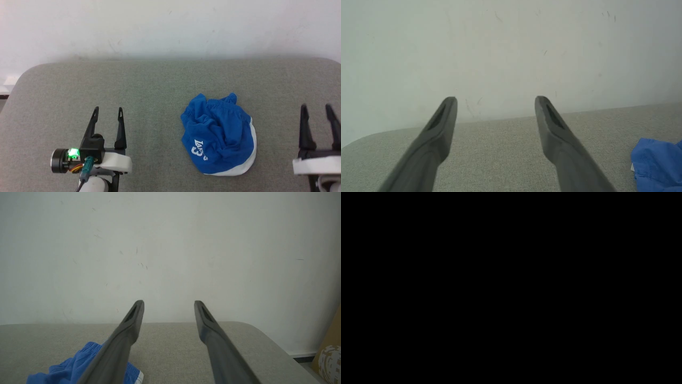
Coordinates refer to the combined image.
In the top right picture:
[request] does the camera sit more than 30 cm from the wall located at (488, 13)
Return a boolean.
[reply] True
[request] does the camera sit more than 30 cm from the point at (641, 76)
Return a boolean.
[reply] True
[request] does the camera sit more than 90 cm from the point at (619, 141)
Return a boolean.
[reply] False
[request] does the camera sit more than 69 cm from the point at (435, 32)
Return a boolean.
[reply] False
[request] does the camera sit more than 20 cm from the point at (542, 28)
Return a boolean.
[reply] True
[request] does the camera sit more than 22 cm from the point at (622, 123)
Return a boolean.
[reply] True
